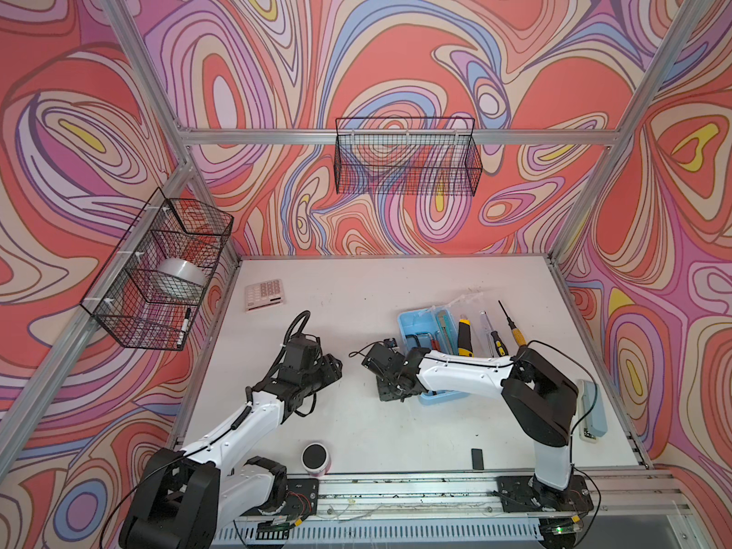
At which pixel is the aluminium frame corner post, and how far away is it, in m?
(588, 205), 1.089 m
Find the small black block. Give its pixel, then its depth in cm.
(477, 460), 79.5 cm
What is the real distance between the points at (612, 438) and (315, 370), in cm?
73.6
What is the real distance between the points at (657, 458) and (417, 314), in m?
0.686
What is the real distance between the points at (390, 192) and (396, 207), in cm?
5.6
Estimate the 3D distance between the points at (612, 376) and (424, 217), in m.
0.754
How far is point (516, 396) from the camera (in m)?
0.474
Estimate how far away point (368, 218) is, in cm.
116.4
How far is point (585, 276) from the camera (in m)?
1.108
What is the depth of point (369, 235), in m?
1.217
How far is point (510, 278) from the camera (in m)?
1.178
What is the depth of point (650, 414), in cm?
84.0
